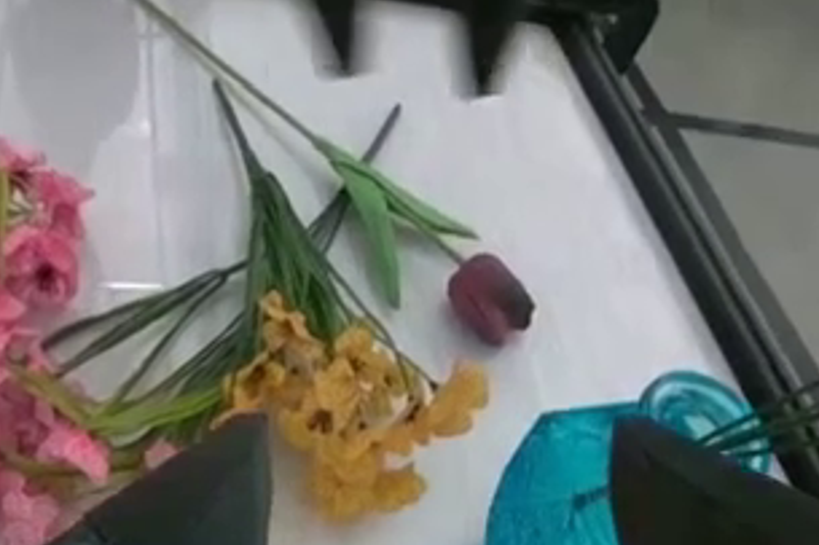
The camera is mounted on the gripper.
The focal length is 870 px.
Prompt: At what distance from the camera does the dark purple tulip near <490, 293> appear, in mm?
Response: About 436 millimetres from the camera.

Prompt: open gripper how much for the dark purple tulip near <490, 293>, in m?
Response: I'd put it at 0.042 metres.

